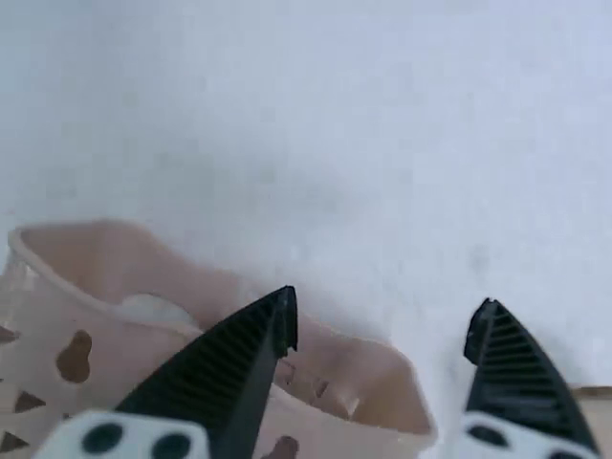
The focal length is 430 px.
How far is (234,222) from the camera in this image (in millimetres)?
202

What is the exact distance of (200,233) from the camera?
20.5cm

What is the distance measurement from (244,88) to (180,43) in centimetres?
3.7

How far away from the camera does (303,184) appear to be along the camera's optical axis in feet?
0.65

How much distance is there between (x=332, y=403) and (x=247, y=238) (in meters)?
0.09

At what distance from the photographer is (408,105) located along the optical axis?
189 mm

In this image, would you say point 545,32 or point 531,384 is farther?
point 545,32

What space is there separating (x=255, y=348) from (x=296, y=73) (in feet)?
0.44

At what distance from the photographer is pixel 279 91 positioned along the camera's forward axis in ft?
0.64

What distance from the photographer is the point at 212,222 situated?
0.668ft

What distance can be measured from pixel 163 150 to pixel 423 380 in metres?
0.16

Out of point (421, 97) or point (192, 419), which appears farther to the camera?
point (421, 97)

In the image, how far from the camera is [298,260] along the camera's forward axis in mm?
200

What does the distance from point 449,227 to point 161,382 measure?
14.0 centimetres

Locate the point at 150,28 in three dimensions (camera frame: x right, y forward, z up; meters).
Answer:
(-0.077, 0.202, 0.094)

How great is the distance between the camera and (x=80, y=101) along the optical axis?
0.694 ft

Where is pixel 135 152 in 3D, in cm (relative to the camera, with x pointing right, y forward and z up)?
(-8.6, 20.7, 3.7)

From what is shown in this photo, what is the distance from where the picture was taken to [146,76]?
8.00 inches

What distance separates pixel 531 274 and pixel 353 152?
0.310ft

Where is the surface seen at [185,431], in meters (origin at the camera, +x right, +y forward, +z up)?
(-0.022, 0.074, -0.035)

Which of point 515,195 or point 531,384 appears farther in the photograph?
point 515,195
